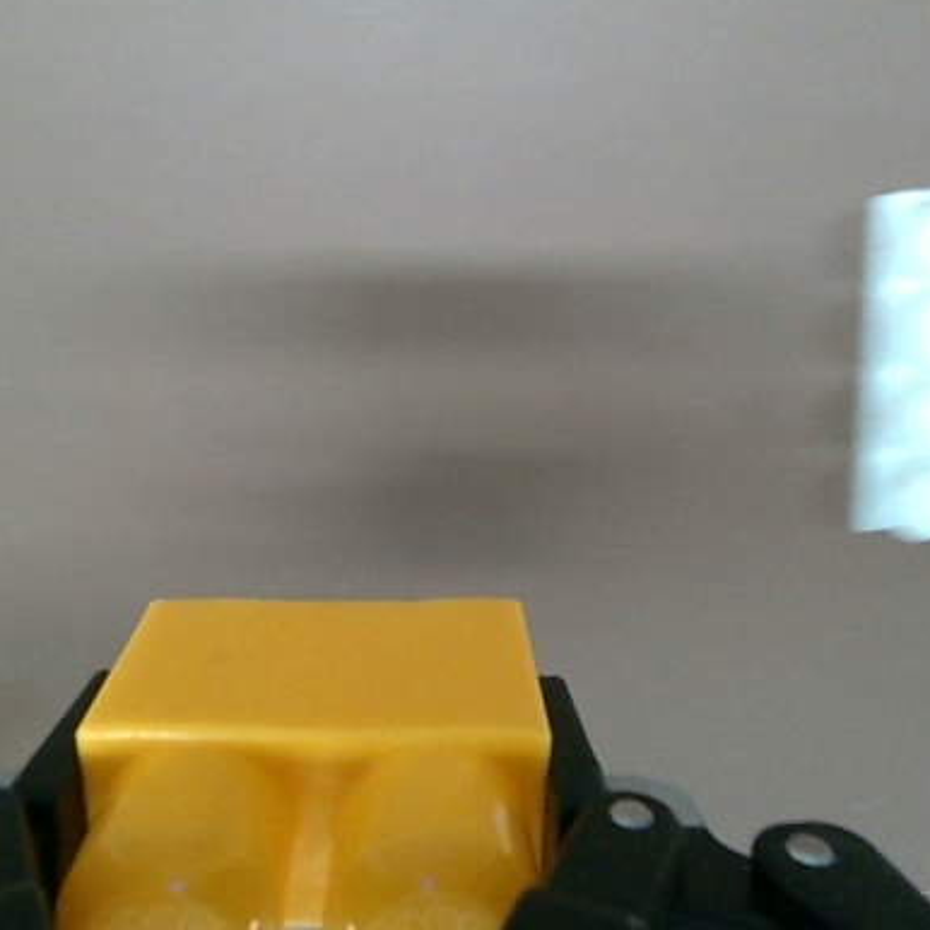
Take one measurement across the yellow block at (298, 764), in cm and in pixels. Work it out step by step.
Actual size ≈ 6.2 cm
Opposite edges: (83, 764), (545, 764)
Size in the image = 545 − 83 = 462 px
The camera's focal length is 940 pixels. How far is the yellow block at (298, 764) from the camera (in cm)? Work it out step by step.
Depth = focal length × actual size ÷ size in the image = 940 × 6.2 ÷ 462 = 12.6 cm
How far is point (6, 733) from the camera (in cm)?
39.8
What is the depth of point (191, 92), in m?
0.324
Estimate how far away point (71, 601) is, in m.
0.380
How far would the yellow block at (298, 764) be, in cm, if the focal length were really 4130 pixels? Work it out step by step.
Depth = focal length × actual size ÷ size in the image = 4130 × 6.2 ÷ 462 = 55.4 cm
